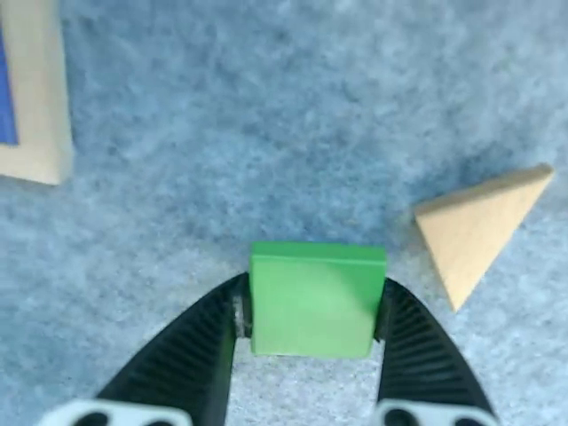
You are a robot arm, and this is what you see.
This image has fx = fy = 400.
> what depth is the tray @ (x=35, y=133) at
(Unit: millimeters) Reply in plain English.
The distance from the camera to the tray @ (x=35, y=133) is 105 mm.
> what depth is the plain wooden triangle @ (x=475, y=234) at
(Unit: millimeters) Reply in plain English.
The distance from the camera to the plain wooden triangle @ (x=475, y=234) is 109 mm.
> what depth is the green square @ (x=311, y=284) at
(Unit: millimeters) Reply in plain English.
The distance from the camera to the green square @ (x=311, y=284) is 107 mm.
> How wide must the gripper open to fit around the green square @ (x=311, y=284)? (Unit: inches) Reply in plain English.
The physical width of the green square @ (x=311, y=284) comes out to 1.4 in.
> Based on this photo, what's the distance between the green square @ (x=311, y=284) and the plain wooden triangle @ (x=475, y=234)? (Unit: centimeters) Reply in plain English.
The green square @ (x=311, y=284) and the plain wooden triangle @ (x=475, y=234) are 4.7 cm apart.
